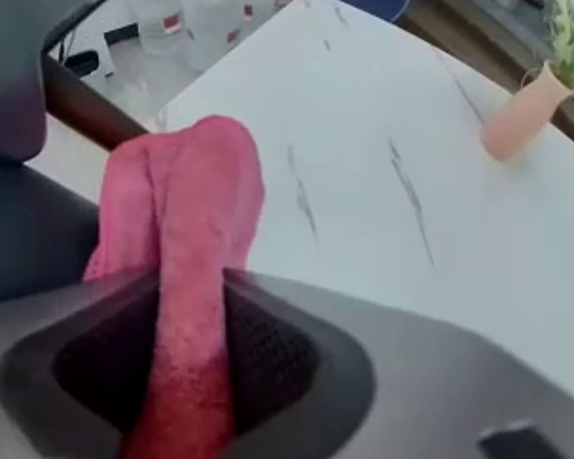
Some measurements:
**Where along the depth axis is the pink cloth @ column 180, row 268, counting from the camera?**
approx. 92 mm

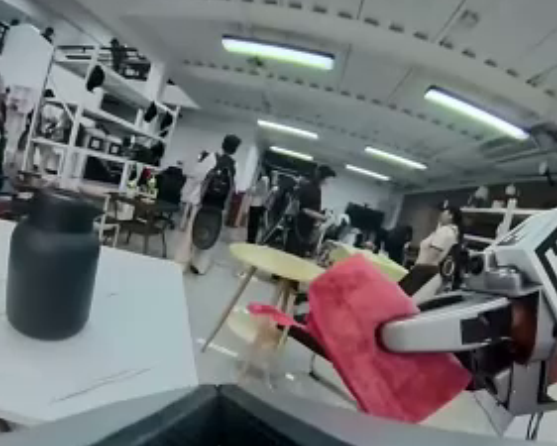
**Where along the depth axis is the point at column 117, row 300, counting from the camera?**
approx. 545 mm

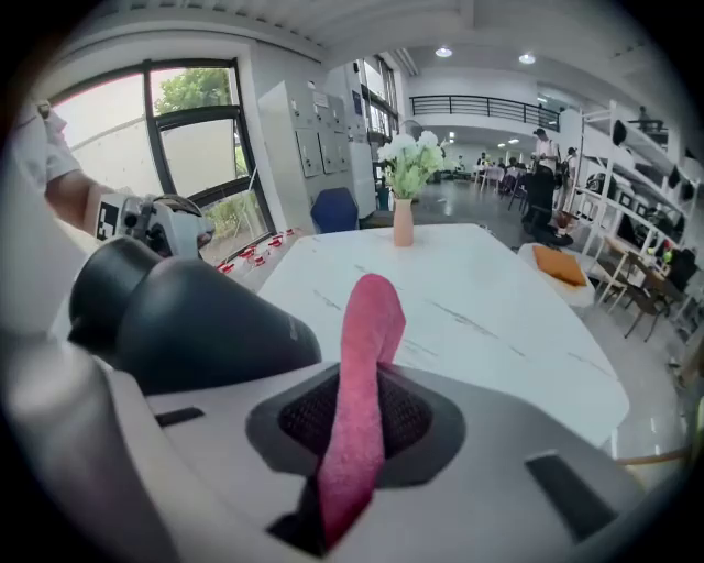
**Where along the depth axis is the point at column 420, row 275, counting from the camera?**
approx. 353 mm

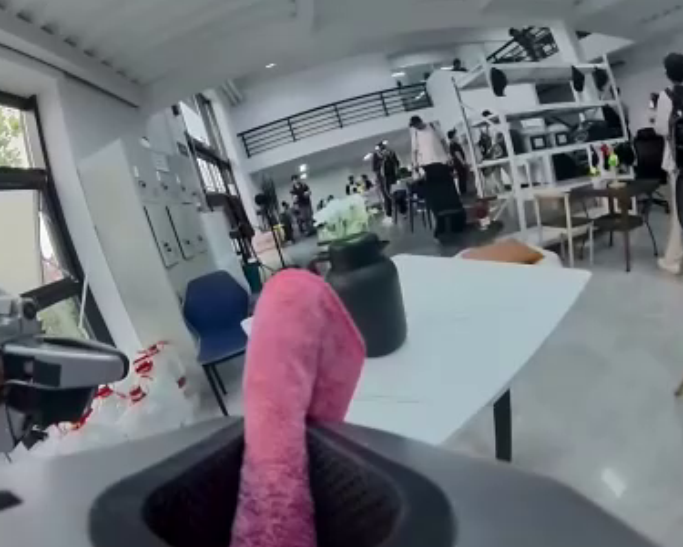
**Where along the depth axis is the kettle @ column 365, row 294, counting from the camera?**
approx. 473 mm

